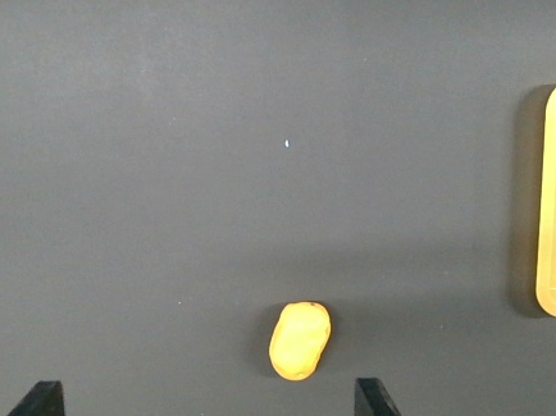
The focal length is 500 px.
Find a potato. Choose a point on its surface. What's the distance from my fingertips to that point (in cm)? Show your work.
Where the fingertips would meet: at (211, 411), depth ≈ 16.4 cm
Potato: at (299, 341), depth ≈ 54.0 cm
Ahead = object depth − fingertip depth = 54.0 − 16.4 = 37.6 cm
Right of the fingertips ≈ 7.2 cm
Down from the fingertips ≈ 6.5 cm
Total distance = √(ahead² + right² + down²) = √(37.6² + 7.2² + 6.5²) = 38.8 cm
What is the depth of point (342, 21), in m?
0.525
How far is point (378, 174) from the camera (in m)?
0.554
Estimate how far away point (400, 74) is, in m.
0.534
